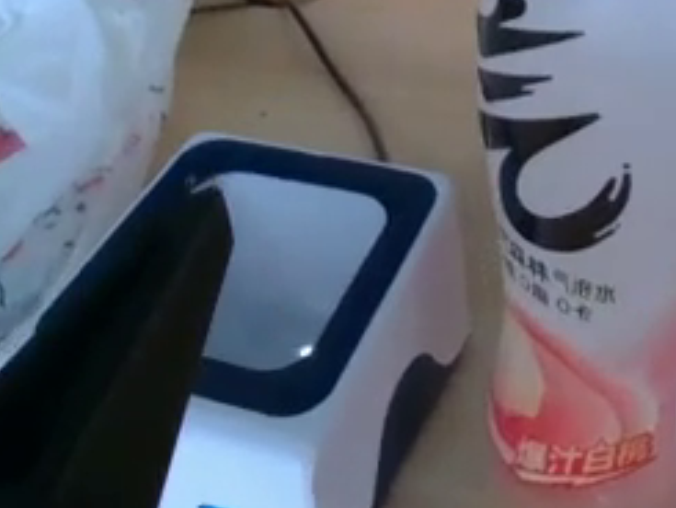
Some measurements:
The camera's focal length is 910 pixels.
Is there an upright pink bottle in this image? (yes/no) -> Yes
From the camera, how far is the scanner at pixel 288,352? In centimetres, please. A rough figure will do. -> 24 cm
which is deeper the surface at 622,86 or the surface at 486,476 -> The surface at 486,476
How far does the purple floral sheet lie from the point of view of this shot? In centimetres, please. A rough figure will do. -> I can't tell, because I don't see any purple floral sheet.
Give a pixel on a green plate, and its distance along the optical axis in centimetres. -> I can't answer that: there isn't a green plate in the photo.
